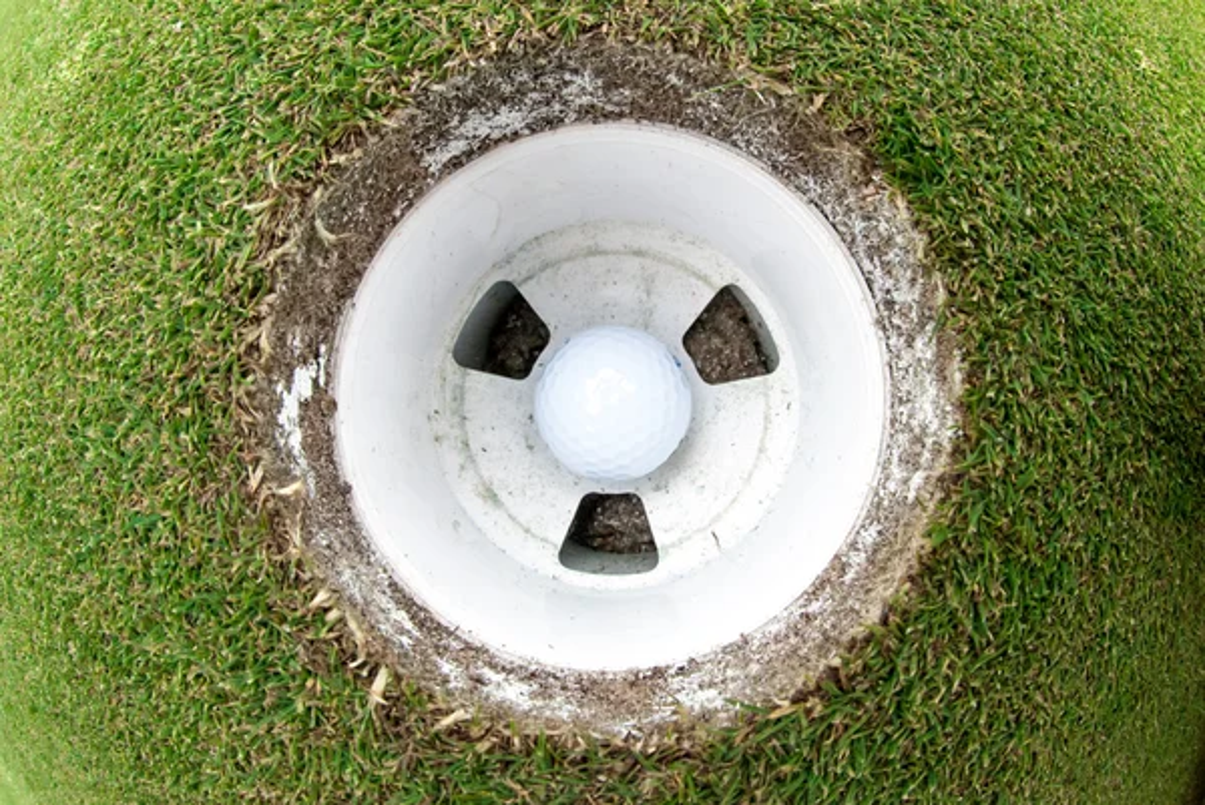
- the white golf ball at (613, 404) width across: 0.042 meters
